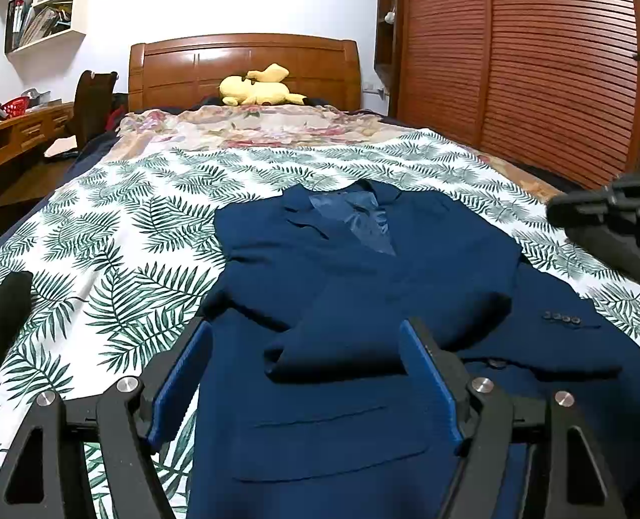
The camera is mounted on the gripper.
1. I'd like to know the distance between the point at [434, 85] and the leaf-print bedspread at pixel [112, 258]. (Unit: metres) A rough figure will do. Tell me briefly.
roughly 1.49 metres
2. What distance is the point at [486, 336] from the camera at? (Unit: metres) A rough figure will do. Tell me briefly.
I'd estimate 0.25 metres.
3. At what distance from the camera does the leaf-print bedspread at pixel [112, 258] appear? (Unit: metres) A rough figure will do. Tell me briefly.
It's roughly 0.34 metres from the lens.
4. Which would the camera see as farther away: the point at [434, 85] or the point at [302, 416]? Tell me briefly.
My answer is the point at [434, 85].
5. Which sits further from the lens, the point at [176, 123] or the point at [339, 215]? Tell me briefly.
Farther: the point at [176, 123]
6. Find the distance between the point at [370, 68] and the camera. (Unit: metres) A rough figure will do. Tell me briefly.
Depth: 1.80 metres.
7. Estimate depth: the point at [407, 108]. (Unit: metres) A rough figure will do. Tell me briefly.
The point at [407, 108] sits about 1.50 metres away.
